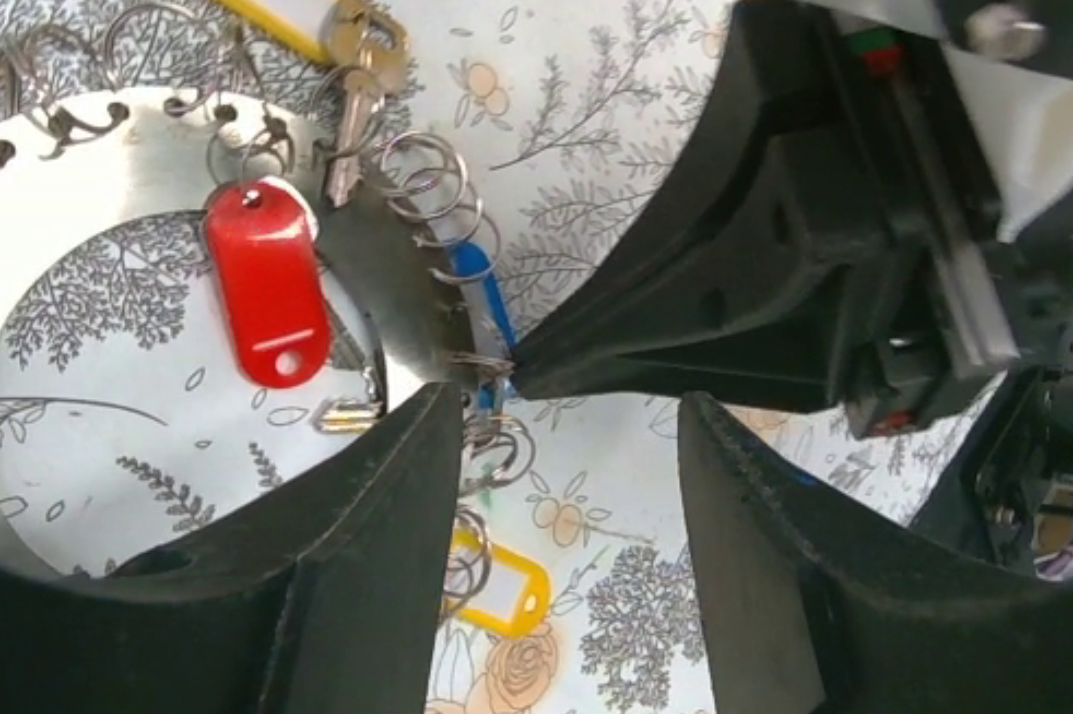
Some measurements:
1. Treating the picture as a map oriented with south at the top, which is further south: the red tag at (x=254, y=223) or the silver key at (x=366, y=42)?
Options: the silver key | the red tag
the silver key
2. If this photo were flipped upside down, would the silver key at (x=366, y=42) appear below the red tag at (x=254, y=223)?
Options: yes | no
yes
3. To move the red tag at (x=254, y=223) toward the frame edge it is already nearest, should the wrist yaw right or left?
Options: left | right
right
